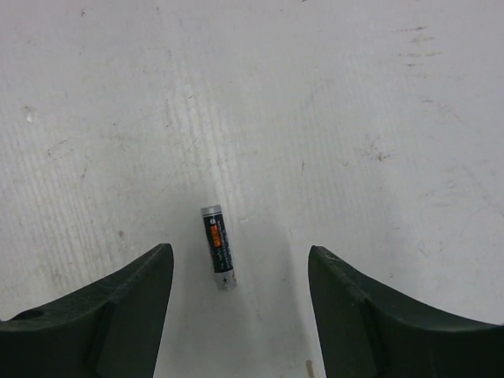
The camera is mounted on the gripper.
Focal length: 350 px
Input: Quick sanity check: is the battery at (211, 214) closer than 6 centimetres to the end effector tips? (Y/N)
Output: Y
